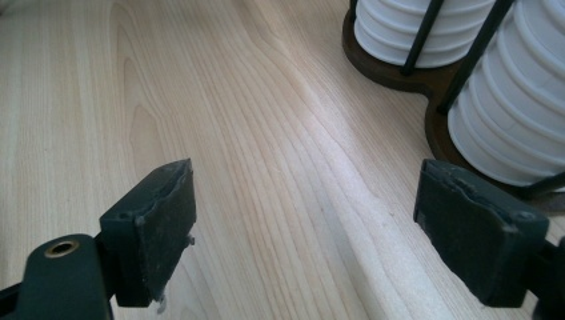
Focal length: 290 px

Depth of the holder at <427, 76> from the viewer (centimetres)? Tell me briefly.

The holder at <427, 76> sits 19.7 centimeters from the camera.

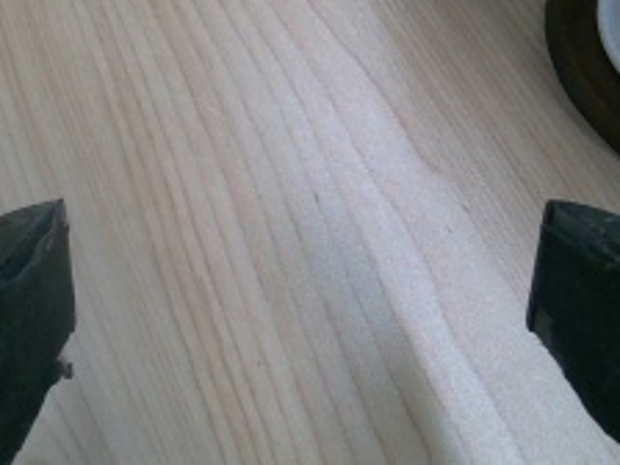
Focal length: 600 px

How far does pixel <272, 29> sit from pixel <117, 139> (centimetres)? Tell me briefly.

Between pixel <117, 139> and pixel <272, 29>, the distance is 6.0 centimeters.

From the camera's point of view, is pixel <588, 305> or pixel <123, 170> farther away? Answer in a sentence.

As for pixel <123, 170> and pixel <588, 305>, the farther away is pixel <123, 170>.

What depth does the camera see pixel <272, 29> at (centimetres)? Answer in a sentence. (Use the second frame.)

Seen from the camera, pixel <272, 29> lies at a depth of 18.6 centimeters.

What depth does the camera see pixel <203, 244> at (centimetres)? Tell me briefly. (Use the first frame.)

The depth of pixel <203, 244> is 17.5 centimeters.

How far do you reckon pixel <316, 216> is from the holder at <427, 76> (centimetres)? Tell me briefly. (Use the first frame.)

Straight-line distance, pixel <316, 216> to the holder at <427, 76>: 12.2 centimeters.

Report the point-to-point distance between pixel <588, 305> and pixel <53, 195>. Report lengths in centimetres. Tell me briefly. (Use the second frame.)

distance from pixel <588, 305> to pixel <53, 195> is roughly 14.1 centimeters

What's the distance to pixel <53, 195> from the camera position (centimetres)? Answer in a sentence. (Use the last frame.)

Seen from the camera, pixel <53, 195> lies at a depth of 16.8 centimeters.

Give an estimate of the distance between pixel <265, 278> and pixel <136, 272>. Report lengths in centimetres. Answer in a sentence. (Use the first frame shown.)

The real-world distance between pixel <265, 278> and pixel <136, 272> is approximately 11.1 centimeters.

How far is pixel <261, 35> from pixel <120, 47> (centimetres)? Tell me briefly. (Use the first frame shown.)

The 3D distance between pixel <261, 35> and pixel <120, 47> comes to 13.3 centimeters.

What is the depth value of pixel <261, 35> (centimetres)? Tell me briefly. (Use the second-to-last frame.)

The z-distance from the camera to pixel <261, 35> is 25.0 centimeters.

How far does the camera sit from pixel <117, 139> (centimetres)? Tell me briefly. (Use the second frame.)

The picture puts pixel <117, 139> at a depth of 17.4 centimeters.

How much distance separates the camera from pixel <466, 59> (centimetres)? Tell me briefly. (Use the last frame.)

Pixel <466, 59> appears at a camera distance of 18.3 centimeters.

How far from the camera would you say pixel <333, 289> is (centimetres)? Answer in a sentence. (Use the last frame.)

The estimated depth of pixel <333, 289> from the camera is 16.1 centimeters.

